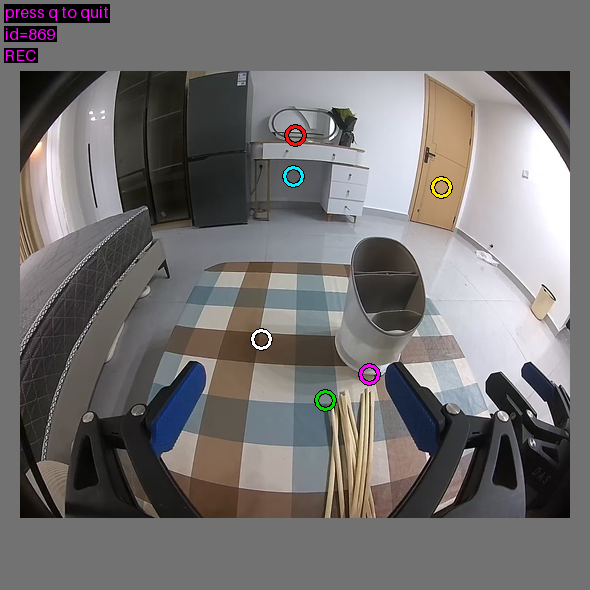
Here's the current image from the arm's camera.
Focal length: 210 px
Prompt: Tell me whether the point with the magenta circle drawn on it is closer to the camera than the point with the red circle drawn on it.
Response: yes

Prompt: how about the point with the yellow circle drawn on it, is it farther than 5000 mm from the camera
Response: no

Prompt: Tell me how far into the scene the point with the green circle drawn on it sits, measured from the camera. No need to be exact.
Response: about 277 mm

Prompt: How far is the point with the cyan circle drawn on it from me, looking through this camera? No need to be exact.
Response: about 1908 mm

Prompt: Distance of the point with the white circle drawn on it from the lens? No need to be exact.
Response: about 357 mm

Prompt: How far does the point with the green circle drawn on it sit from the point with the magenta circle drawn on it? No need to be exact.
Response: about 80 mm

